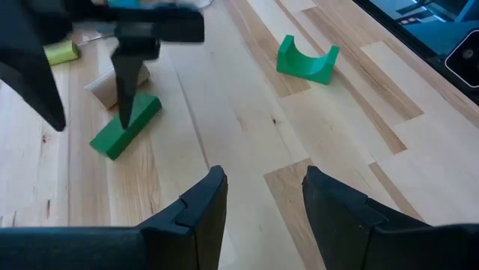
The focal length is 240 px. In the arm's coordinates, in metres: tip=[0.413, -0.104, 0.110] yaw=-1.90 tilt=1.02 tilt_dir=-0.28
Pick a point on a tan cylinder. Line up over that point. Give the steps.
Tan cylinder: at (102, 87)
Where the gripper would land: (265, 240)
Offset right in the image ≈ -0.154 m
Offset up in the image ≈ 0.135 m
Image right, in the arm's axes = (cos(yaw), sin(yaw)) = (cos(-1.90), sin(-1.90)) = (-0.323, -0.946)
Image up, in the arm's axes = (-sin(yaw), cos(yaw)) = (0.946, -0.323)
Move = offset right * image right + offset up * image up = -0.154 * (-0.323, -0.946) + 0.135 * (0.946, -0.323) = (0.177, 0.102) m
Goal = tip + move = (0.413, -0.104) + (0.177, 0.102) = (0.590, -0.002) m
Length of the move = sqrt(0.177^2 + 0.102^2) = 0.204 m
Lined up before moving (within 0.02 m)? 0.204 >= 0.02, so no
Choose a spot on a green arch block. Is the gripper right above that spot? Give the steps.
Green arch block: at (311, 68)
Where the gripper would land: (265, 240)
Offset right in the image ≈ 0.062 m
Offset up in the image ≈ 0.172 m
Image right, in the arm's axes = (cos(yaw), sin(yaw)) = (cos(-1.90), sin(-1.90)) = (-0.323, -0.946)
Image up, in the arm's axes = (-sin(yaw), cos(yaw)) = (0.946, -0.323)
Move = offset right * image right + offset up * image up = 0.062 * (-0.323, -0.946) + 0.172 * (0.946, -0.323) = (0.143, -0.114) m
Goal = tip + move = (0.413, -0.104) + (0.143, -0.114) = (0.556, -0.218) m
Length of the move = sqrt(0.143^2 + (-0.114)^2) = 0.183 m
Lined up (within 0.02 m)? 0.183 >= 0.02, so no
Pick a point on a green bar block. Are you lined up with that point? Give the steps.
Green bar block: at (110, 142)
Where the gripper would land: (265, 240)
Offset right in the image ≈ -0.136 m
Offset up in the image ≈ 0.080 m
Image right, in the arm's axes = (cos(yaw), sin(yaw)) = (cos(-1.90), sin(-1.90)) = (-0.323, -0.946)
Image up, in the arm's axes = (-sin(yaw), cos(yaw)) = (0.946, -0.323)
Move = offset right * image right + offset up * image up = -0.136 * (-0.323, -0.946) + 0.080 * (0.946, -0.323) = (0.120, 0.103) m
Goal = tip + move = (0.413, -0.104) + (0.120, 0.103) = (0.533, -0.001) m
Length of the move = sqrt(0.120^2 + 0.103^2) = 0.158 m
Lined up (within 0.02 m)? 0.158 >= 0.02, so no
